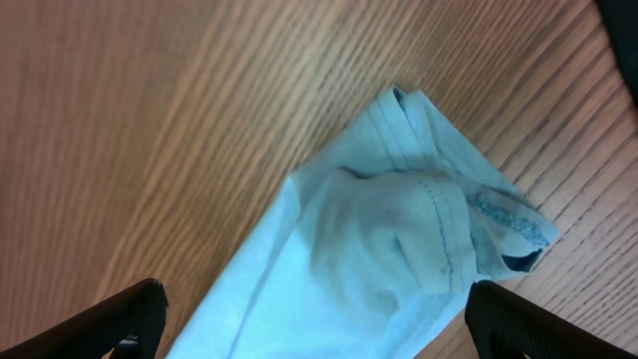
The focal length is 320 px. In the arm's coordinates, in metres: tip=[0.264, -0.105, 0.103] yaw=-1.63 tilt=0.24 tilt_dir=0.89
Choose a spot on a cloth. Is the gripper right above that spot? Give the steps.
Cloth: at (397, 222)
Going straight down, the gripper lands at: (345, 206)
Gap right in the picture ≈ 0.025 m
Gap up in the picture ≈ -0.004 m
Picture right, in the arm's axes = (cos(yaw), sin(yaw)) = (cos(-1.63), sin(-1.63)) = (-0.059, -0.998)
Picture up, in the arm's axes = (-sin(yaw), cos(yaw)) = (0.998, -0.059)
Move = gap right × picture right + gap up × picture up = 0.025 × (-0.059, -0.998) + (-0.004) × (0.998, -0.059) = (-0.005, -0.025) m
Target = tip + move = (0.264, -0.105) + (-0.005, -0.025) = (0.259, -0.130) m
Distance to move = √((-0.005)² + (-0.025)²) = 0.025 m
Lined up (within 0.02 m)? 0.025 ≥ 0.02, so no
